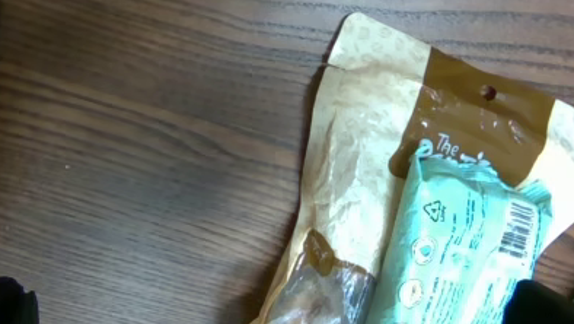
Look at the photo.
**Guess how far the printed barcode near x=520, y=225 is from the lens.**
Roughly 22.4 centimetres

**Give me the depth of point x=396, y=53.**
Roughly 22.4 centimetres

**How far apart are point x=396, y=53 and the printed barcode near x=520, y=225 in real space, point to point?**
Roughly 9.7 centimetres

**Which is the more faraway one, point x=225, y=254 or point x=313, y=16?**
Point x=225, y=254

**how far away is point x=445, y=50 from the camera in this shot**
Roughly 22.9 centimetres

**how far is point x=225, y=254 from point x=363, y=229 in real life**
Roughly 7.9 centimetres

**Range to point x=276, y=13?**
Roughly 21.7 centimetres

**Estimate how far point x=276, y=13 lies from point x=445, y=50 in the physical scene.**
Roughly 8.3 centimetres

